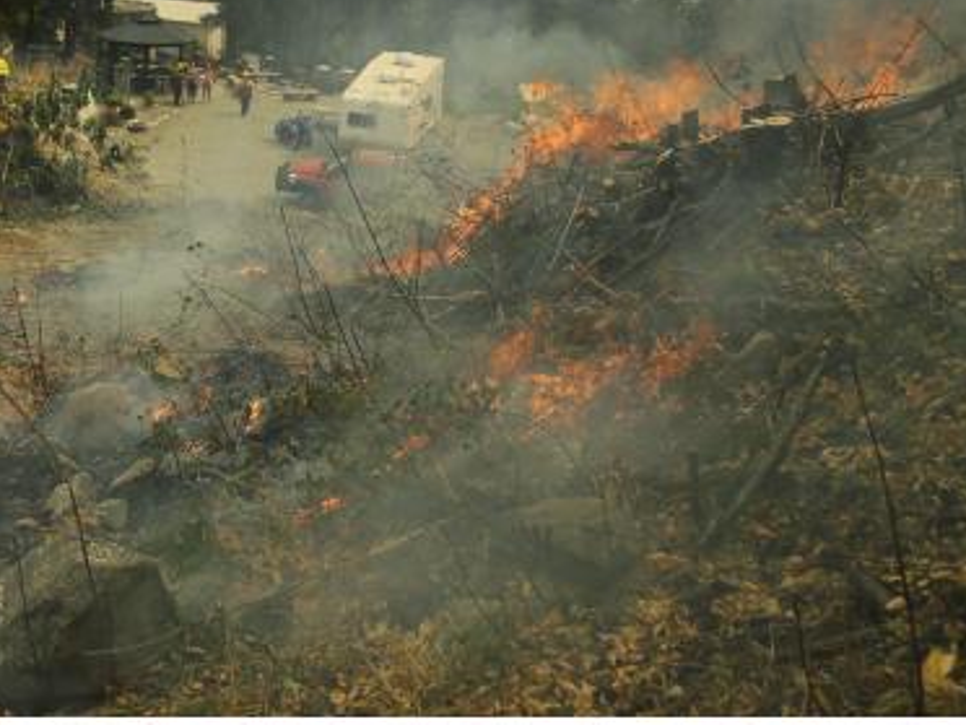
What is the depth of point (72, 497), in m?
6.275
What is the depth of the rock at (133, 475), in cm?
642.4
